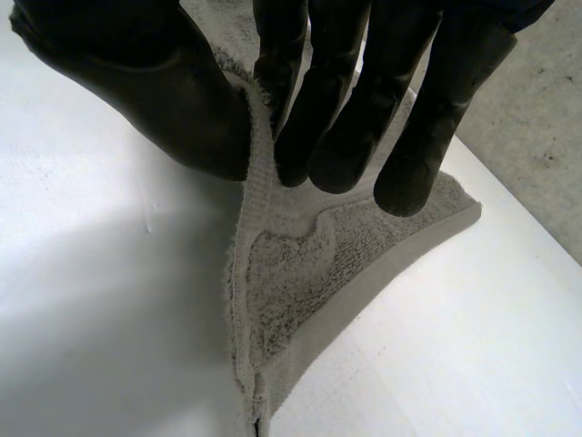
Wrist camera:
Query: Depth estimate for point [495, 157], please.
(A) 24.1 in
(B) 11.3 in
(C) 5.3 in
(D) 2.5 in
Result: (A) 24.1 in
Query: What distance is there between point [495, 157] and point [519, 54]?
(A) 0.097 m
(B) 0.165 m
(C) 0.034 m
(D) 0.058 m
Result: (B) 0.165 m
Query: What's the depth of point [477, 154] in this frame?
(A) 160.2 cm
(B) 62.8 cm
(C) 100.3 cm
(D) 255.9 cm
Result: (B) 62.8 cm
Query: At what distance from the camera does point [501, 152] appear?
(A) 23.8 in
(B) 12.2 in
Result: (A) 23.8 in
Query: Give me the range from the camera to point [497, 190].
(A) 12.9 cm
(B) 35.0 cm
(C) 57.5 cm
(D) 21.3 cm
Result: (C) 57.5 cm
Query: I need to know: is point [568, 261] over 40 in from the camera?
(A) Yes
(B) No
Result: (B) No
